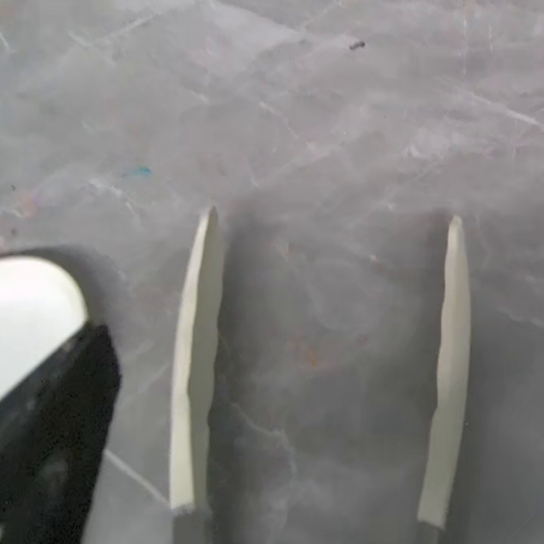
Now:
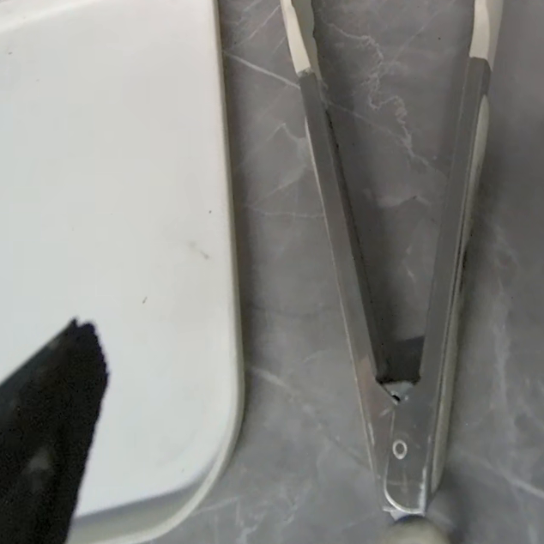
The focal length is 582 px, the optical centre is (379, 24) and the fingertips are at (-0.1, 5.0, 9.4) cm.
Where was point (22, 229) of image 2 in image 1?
out of view
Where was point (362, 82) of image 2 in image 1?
[262, 515]
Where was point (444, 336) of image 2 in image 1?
out of view
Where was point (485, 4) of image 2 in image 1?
[442, 435]
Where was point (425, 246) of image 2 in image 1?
out of view
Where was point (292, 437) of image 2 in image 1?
out of view
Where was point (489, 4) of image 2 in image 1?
[447, 435]
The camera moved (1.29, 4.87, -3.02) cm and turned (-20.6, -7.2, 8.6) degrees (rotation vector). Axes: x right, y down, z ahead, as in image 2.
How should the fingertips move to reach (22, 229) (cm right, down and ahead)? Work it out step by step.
Match in image 1: out of view, so can't triangulate
Depth by eye: about 25.1 cm
Right of the camera: about -15.6 cm
Down from the camera: about 8.3 cm
From the fingertips = (right, down, depth) - fingertips = (-15.6, 8.3, 25.1) - (-0.1, 5.0, 9.4) = (-15.5, 3.3, 15.7) cm
Between the fingers? no
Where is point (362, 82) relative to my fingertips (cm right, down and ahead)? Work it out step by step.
Match in image 1: (262, 515)
Lens distortion: small, but non-square pixels can throw off triangulation
Depth by eye: about 25.2 cm
Right of the camera = (x - centre x) * depth / focal length = (362 - 379) * 25.2 / 582 = -0.7 cm
Down from the camera = (y - centre y) * depth / focal length = (82 - 24) * 25.2 / 582 = 2.5 cm
From the fingertips = (right, down, depth) - fingertips = (-0.7, 2.5, 25.2) - (-0.1, 5.0, 9.4) = (-0.6, -2.5, 15.8) cm
Between the fingers? no
